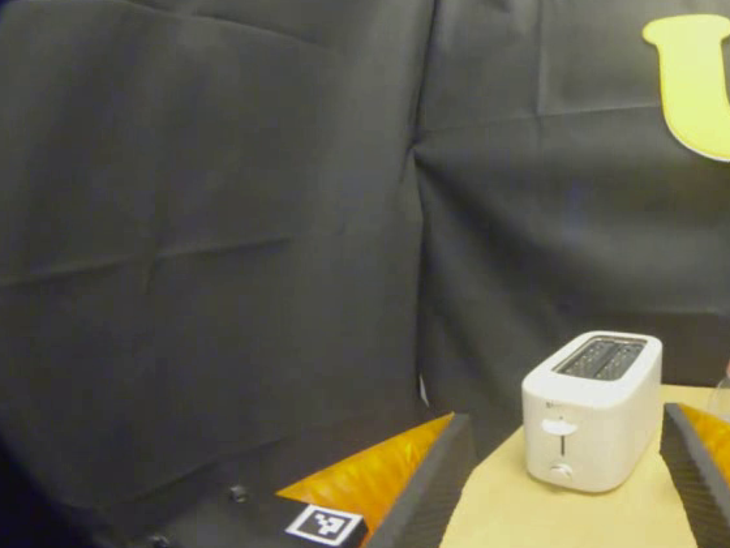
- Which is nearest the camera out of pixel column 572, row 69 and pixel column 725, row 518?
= pixel column 725, row 518
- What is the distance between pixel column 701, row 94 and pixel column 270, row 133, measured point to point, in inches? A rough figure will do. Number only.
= 31
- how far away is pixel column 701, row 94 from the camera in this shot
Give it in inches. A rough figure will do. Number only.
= 19
